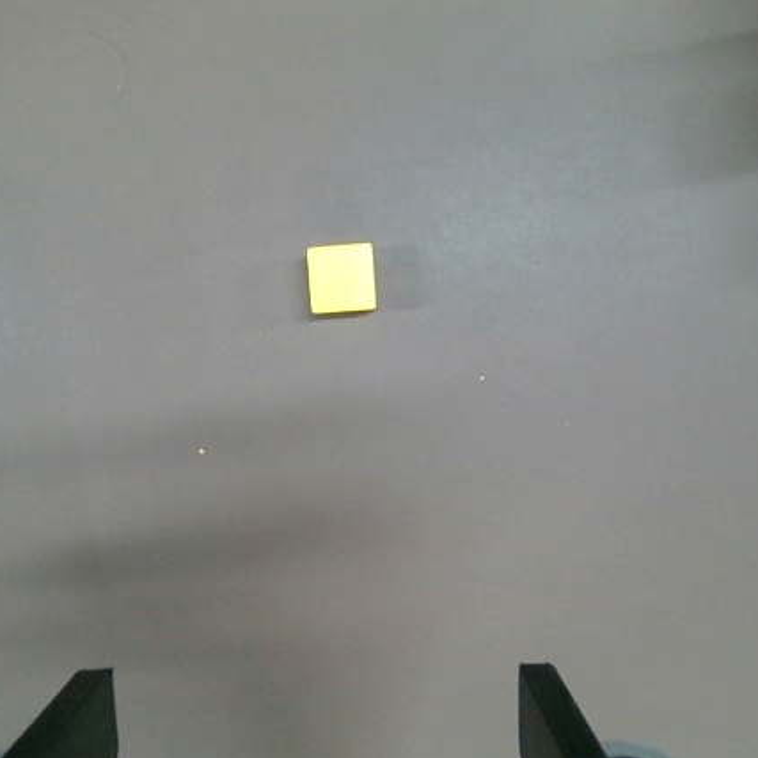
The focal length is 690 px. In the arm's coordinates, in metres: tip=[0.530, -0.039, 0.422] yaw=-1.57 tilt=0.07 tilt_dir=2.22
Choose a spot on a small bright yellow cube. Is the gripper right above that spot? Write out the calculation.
Small bright yellow cube: pixel (341, 270)
Where the gripper would land: (372, 421)
Error right in the picture ≈ -0.020 m
Error up in the picture ≈ 0.122 m
Picture right, in the arm's axes = (cos(yaw), sin(yaw)) = (cos(-1.57), sin(-1.57)) = (0.001, -1.000)
Picture up, in the arm's axes = (-sin(yaw), cos(yaw)) = (1.000, 0.001)
Move = error right × picture right + error up × picture up = -0.020 × (0.001, -1.000) + 0.122 × (1.000, 0.001) = (0.122, 0.020) m
New position = tip + move = (0.530, -0.039) + (0.122, 0.020) = (0.652, -0.019) m
Distance to move = √(0.122² + 0.020²) = 0.124 m
Lined up (within 0.02 m)? 0.124 ≥ 0.02, so no
